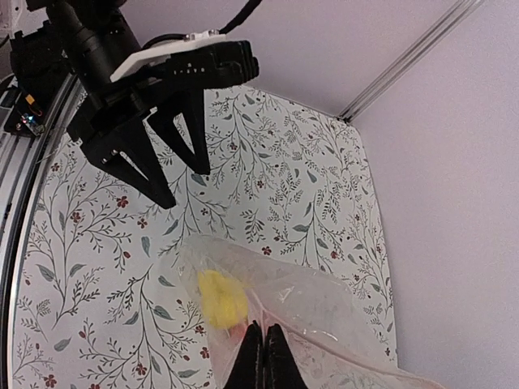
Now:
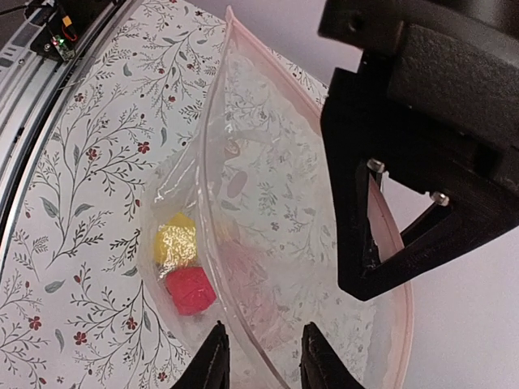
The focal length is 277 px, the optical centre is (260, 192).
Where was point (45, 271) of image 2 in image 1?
[51, 331]
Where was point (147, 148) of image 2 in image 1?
[126, 202]
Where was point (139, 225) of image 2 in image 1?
[131, 275]
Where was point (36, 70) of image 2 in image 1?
[13, 149]
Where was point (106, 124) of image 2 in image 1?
[84, 187]
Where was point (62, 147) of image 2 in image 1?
[48, 215]
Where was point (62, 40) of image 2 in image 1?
[30, 117]
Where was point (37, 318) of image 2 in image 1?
[52, 376]
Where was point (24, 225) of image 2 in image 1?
[26, 292]
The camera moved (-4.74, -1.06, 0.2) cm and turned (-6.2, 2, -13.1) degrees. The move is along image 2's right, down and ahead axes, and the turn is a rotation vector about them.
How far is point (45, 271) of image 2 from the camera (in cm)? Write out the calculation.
Match in image 1: (51, 331)
Lens distortion: too large to triangulate
Depth by eye ≈ 26.0 cm
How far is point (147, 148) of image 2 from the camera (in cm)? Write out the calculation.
Match in image 1: (126, 202)
Lens distortion: too large to triangulate
Depth by eye ≈ 37.6 cm
